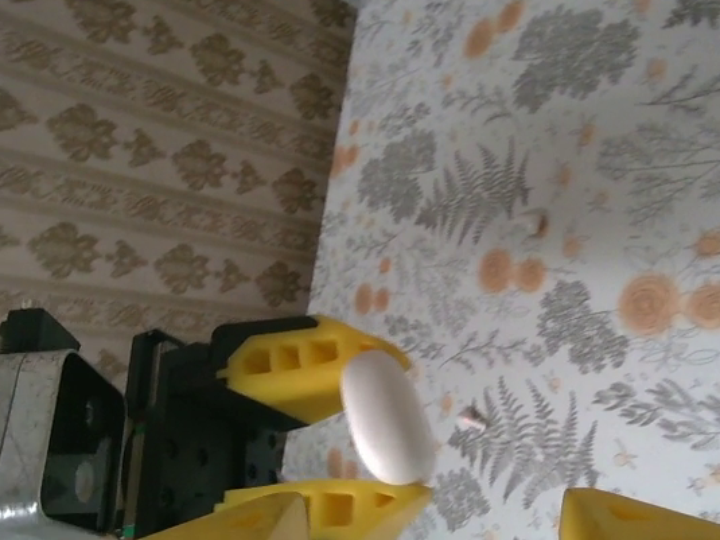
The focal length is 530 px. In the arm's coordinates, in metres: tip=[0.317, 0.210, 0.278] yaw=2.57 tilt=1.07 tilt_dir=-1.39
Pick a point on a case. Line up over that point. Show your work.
Case: pixel (388, 419)
Going straight down, the gripper lands: right of the image
Offset right in the image ≈ -0.061 m
Offset up in the image ≈ 0.021 m
Image right, in the arm's axes = (cos(yaw), sin(yaw)) = (cos(2.57), sin(2.57)) = (-0.841, 0.541)
Image up, in the arm's axes = (-sin(yaw), cos(yaw)) = (-0.541, -0.841)
Move = offset right * image right + offset up * image up = -0.061 * (-0.841, 0.541) + 0.021 * (-0.541, -0.841) = (0.040, -0.051) m
New position = tip + move = (0.317, 0.210) + (0.040, -0.051) = (0.357, 0.159) m
Length of the move = sqrt(0.040^2 + (-0.051)^2) = 0.065 m
Lined up to begin with (within 0.02 m)? 0.065 >= 0.02, so no
